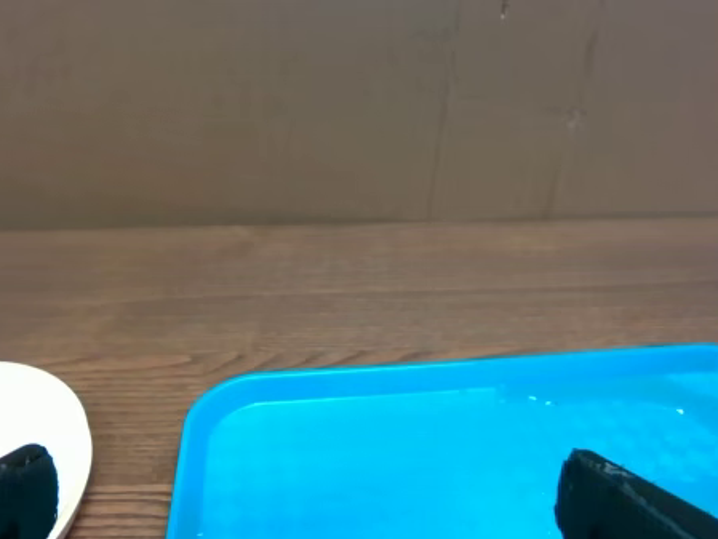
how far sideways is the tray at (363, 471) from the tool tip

3.3 cm to the right.

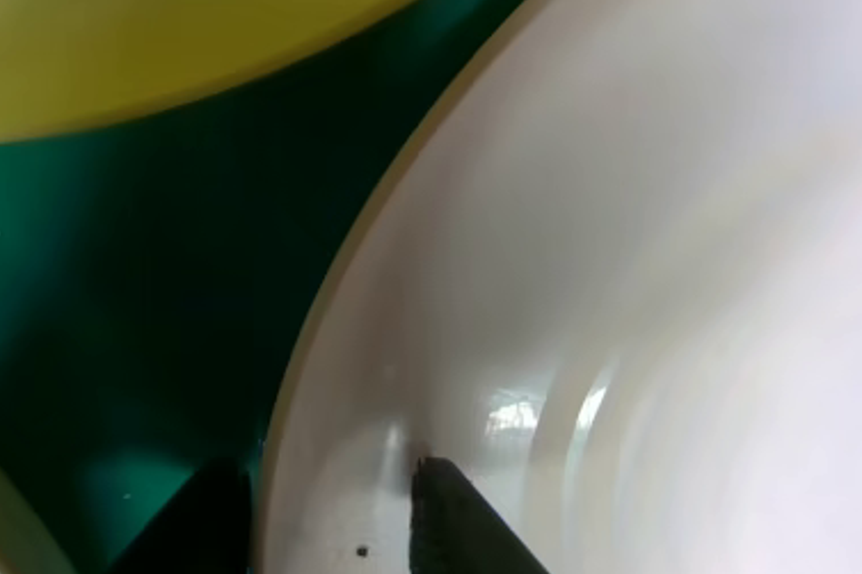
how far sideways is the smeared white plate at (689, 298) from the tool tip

4.6 cm to the right.

